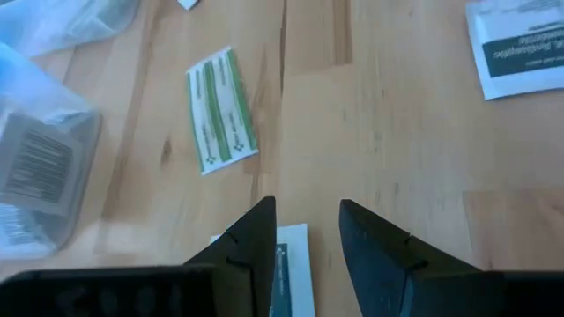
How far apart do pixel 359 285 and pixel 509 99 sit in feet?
0.371

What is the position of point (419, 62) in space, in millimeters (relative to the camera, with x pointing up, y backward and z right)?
(53, -151, 72)

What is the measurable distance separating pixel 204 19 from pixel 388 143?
0.587 ft

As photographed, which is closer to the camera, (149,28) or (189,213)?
(189,213)

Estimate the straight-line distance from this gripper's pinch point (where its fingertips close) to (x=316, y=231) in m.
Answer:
0.035

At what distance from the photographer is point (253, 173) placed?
6.49 inches

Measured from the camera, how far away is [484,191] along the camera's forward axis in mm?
121

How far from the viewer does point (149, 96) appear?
22.1 centimetres

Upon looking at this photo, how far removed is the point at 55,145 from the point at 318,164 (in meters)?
0.182

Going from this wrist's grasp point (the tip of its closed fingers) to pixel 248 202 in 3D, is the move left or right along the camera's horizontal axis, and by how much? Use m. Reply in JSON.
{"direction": "left", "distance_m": 0.030}

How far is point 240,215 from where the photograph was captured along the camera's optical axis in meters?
0.159

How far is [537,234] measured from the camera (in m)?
0.110

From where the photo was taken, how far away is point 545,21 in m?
0.135

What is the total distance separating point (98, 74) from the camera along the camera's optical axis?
257 millimetres

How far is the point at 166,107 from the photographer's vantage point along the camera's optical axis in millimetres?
209

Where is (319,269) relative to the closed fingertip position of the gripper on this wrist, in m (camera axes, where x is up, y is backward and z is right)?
(-0.032, -0.025, 0.006)

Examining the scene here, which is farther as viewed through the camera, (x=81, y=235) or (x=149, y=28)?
(x=149, y=28)

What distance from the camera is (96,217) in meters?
0.197

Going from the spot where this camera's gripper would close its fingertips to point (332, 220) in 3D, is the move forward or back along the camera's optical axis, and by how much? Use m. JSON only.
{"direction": "forward", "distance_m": 0.030}

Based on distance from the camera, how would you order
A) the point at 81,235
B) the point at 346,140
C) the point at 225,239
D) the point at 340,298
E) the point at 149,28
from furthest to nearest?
the point at 149,28, the point at 81,235, the point at 346,140, the point at 340,298, the point at 225,239

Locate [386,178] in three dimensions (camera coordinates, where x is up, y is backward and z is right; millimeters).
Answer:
(-8, -137, 49)

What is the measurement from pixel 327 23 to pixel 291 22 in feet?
0.086

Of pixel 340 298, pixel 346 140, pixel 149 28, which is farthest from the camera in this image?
pixel 149 28

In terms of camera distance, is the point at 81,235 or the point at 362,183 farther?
the point at 81,235

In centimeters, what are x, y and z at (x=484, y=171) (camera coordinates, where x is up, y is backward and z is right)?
(-0.5, -12.4, 8.7)

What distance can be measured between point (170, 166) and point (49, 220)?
0.298 ft

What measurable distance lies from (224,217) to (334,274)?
0.068 meters
